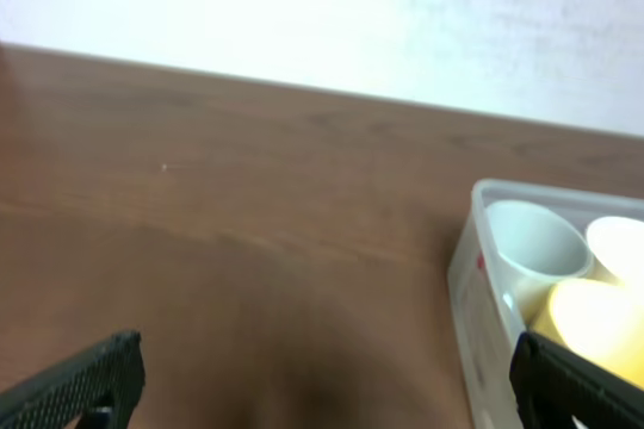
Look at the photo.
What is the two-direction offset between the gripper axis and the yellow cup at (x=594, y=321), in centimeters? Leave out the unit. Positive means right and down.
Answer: [17.3, 9.5]
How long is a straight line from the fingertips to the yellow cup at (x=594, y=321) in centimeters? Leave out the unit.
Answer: 23.0
